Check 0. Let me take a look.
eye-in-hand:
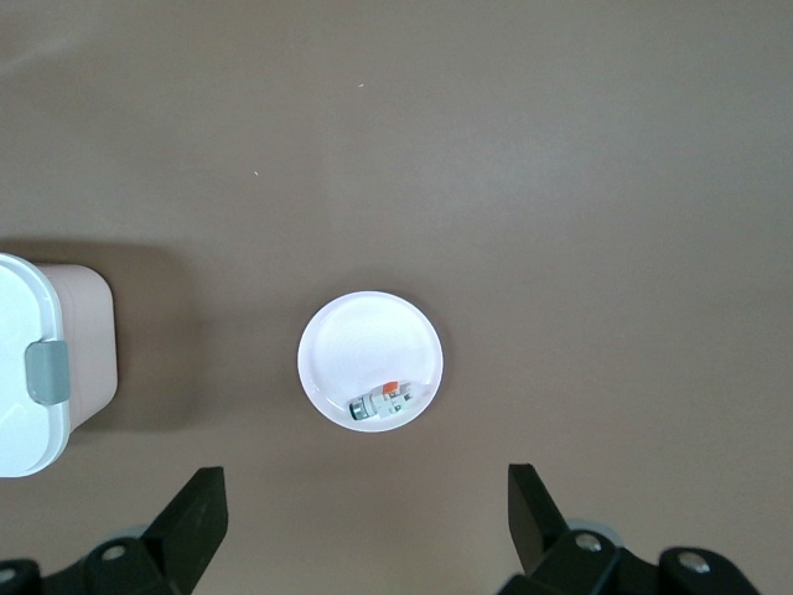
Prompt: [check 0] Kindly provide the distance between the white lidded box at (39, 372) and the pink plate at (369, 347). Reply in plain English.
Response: Going straight from the white lidded box at (39, 372) to the pink plate at (369, 347) covers 35.3 centimetres.

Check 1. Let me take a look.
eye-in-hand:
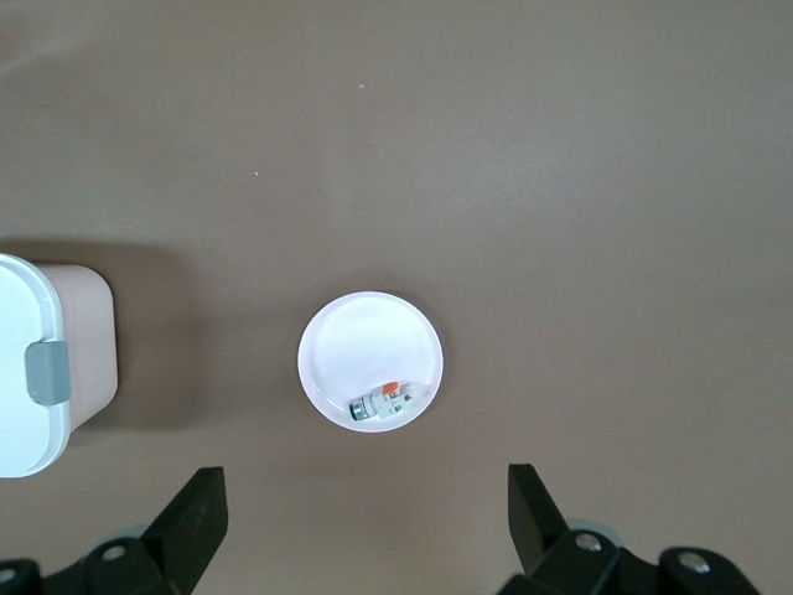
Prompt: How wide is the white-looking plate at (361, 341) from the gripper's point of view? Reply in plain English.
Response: The white-looking plate at (361, 341) has a width of 18.5 centimetres.

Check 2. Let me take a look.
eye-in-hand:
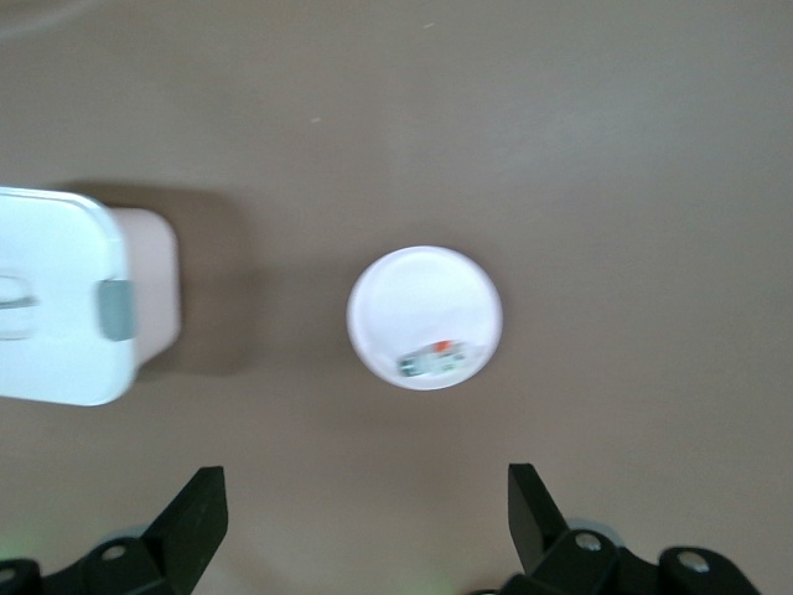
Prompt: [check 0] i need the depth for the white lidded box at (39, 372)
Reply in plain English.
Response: From where the picture was taken, the white lidded box at (39, 372) is about 47.8 centimetres away.

